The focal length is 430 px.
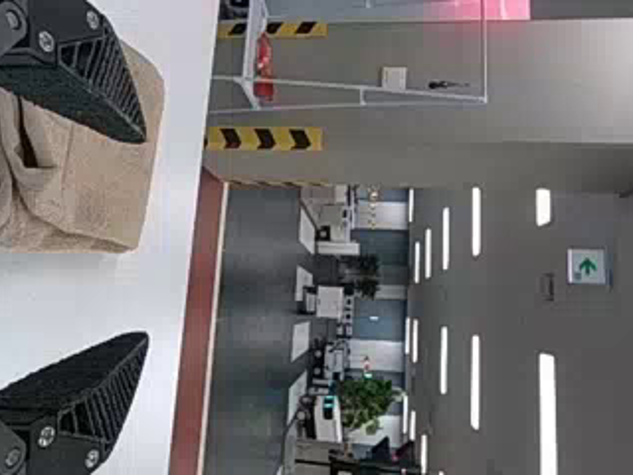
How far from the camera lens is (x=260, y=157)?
2466mm

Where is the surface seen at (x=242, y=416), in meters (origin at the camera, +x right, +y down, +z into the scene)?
(-0.689, 1.659, 3.965)

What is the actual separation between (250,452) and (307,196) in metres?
3.955

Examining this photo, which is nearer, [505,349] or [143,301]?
[143,301]

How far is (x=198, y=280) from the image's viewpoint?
283.9 cm

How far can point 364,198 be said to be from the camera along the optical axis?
39.918 ft

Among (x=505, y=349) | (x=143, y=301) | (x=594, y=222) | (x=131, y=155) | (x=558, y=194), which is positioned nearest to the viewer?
(x=131, y=155)

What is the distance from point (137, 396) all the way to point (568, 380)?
148.89 inches

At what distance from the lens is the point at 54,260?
352 millimetres

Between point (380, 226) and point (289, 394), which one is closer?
point (289, 394)

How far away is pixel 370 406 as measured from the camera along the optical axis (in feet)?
28.787

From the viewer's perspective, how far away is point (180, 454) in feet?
8.761

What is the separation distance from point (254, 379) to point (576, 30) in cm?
384.8

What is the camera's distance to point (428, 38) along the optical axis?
7.389 feet

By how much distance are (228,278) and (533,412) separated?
314.3cm

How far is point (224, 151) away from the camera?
240.0 centimetres

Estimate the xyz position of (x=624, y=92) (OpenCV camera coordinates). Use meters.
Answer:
(1.495, -0.708, 2.086)

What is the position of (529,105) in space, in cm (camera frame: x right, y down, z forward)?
(105.3, -65.3, 212.8)

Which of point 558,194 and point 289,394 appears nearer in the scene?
point 558,194

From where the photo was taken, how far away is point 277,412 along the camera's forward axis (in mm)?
5646

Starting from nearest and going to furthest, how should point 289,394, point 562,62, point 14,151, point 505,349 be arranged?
1. point 14,151
2. point 562,62
3. point 505,349
4. point 289,394

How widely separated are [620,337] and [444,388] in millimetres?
5706

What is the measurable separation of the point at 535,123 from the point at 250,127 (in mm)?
1436
